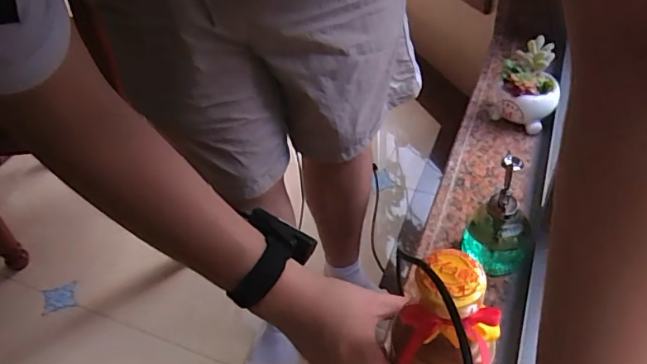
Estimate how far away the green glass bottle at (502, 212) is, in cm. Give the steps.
Endpoints: (521, 160), (470, 255)
Actual size ≈ 12.9 cm
Size in the image = sqrt((521 - 470)^2 + (255 - 160)^2) = 108 px
Focal length ≈ 490 px
Depth = focal length * actual size / size in the image = 490 * 12.9 / 108 = 58.5 cm
